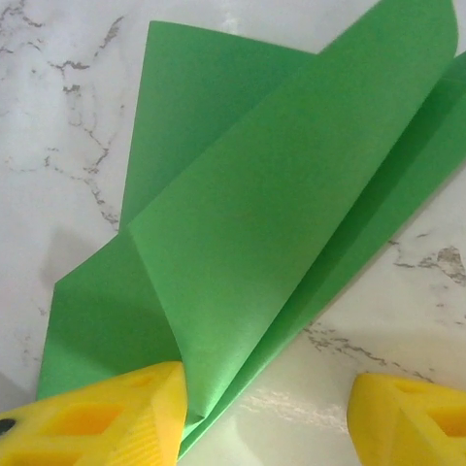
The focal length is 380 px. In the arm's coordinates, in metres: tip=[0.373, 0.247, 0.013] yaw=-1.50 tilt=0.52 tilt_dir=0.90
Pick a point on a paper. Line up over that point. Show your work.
Paper: at (253, 214)
Spot straight below the gripper: (284, 375)
Offset right in the image ≈ -0.003 m
Offset up in the image ≈ 0.042 m
Image right, in the arm's axes = (cos(yaw), sin(yaw)) = (cos(-1.50), sin(-1.50)) = (0.071, -0.997)
Image up, in the arm's axes = (-sin(yaw), cos(yaw)) = (0.997, 0.071)
Move = offset right · image right + offset up · image up = -0.003 · (0.071, -0.997) + 0.042 · (0.997, 0.071) = (0.042, 0.006) m
New position = tip + move = (0.373, 0.247) + (0.042, 0.006) = (0.415, 0.253) m
Distance to move = √(0.042² + 0.006²) = 0.042 m
Lined up already (within 0.02 m)? 0.042 ≥ 0.02, so no
